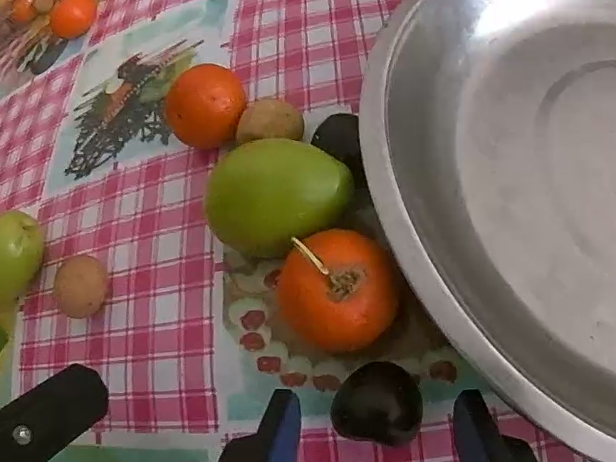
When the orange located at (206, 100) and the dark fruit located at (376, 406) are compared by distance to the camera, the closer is the dark fruit.
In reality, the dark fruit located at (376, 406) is twenty-five millimetres wide.
